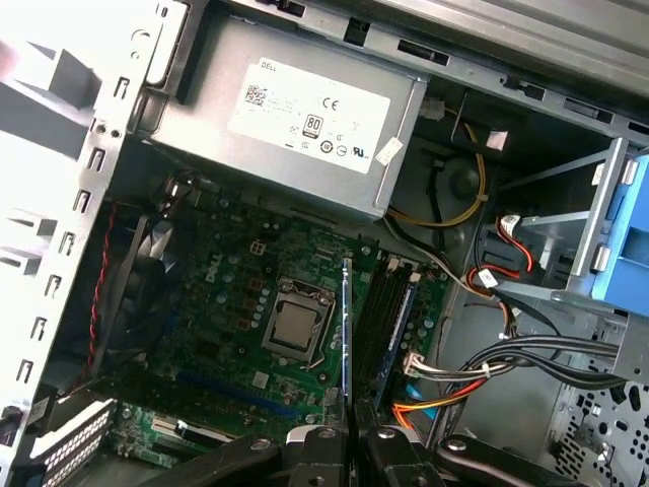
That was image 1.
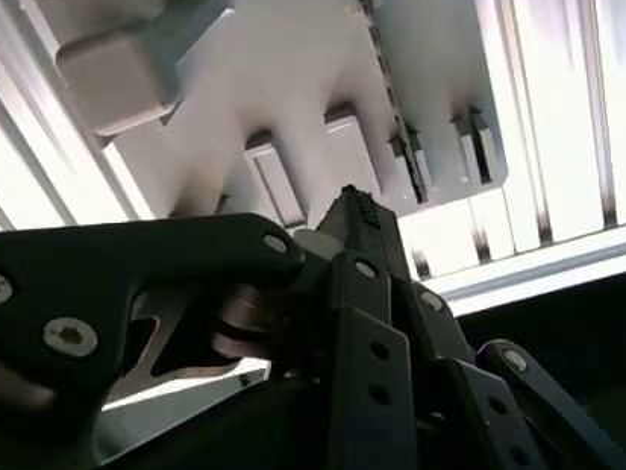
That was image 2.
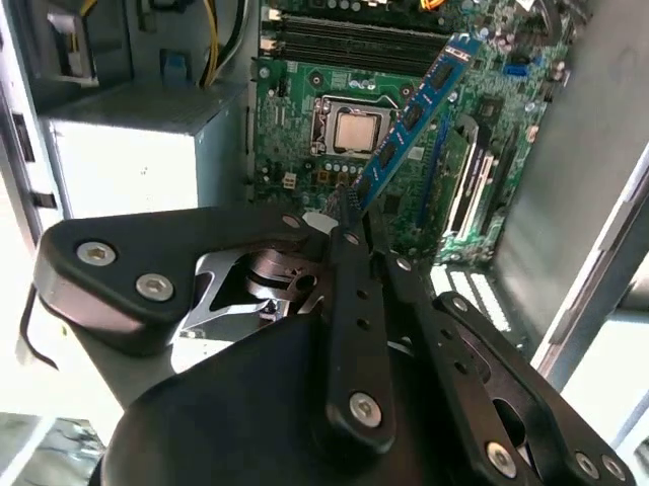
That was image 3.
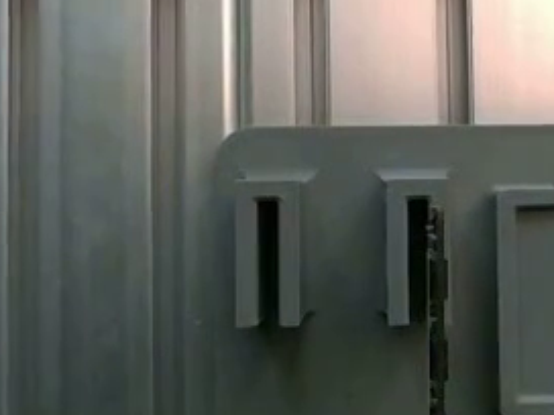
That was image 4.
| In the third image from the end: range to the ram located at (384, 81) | 12.7 inches. |
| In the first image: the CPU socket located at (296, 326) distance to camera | 13.7 inches. |
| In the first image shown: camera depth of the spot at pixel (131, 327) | 10.1 inches. |
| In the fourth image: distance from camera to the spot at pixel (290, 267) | 7.9 inches. |
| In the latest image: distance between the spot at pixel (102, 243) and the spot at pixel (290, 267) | 2.3 inches. |
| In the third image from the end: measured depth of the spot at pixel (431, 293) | 5.2 inches. |
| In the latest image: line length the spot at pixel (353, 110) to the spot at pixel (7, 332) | 4.4 inches. |
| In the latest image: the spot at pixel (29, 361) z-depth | 9.1 inches. |
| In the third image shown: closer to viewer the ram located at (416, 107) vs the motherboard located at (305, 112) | The ram. |
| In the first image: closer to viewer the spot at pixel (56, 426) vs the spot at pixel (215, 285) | The spot at pixel (56, 426). |
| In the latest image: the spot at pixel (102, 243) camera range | 9.0 inches. |
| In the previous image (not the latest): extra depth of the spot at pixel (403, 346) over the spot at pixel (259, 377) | 1.0 inches. |
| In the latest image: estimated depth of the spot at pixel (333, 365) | 8.6 inches. |
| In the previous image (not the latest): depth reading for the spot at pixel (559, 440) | 3.3 inches. |
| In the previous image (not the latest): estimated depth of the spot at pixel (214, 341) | 10.8 inches. |
